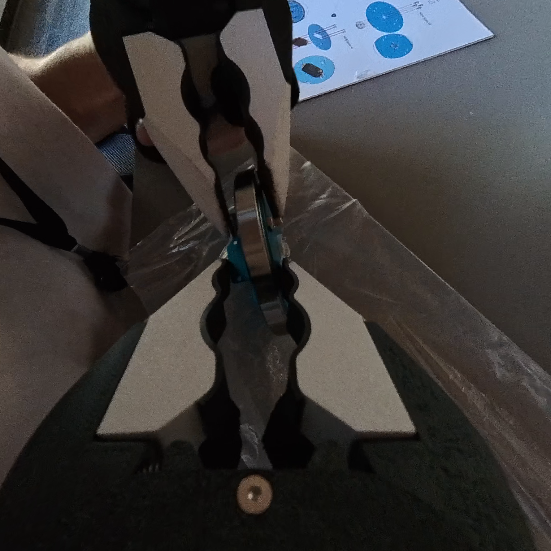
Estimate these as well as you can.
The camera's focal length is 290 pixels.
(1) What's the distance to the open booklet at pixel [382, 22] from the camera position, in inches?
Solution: I'd estimate 12.7 in.
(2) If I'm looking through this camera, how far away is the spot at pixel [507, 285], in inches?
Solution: About 8.1 in.
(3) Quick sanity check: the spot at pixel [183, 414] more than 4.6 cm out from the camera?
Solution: Yes.
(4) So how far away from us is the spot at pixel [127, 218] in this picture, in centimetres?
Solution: That's 25.9 cm.
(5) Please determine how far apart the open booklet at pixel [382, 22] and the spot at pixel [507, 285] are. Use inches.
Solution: approx 11.5 in
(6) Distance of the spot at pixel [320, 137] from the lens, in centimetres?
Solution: That's 26.9 cm.
